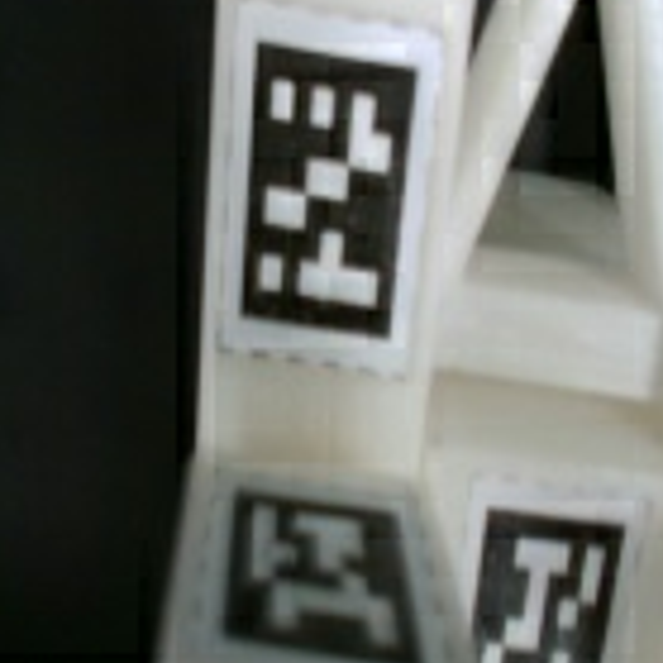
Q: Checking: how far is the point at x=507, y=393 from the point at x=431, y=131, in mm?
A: approx. 29mm
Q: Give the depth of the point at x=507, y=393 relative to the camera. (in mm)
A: approx. 112mm
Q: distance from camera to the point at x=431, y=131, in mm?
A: approx. 95mm
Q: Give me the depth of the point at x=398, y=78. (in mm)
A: approx. 93mm
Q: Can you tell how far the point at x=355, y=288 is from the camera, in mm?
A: approx. 98mm
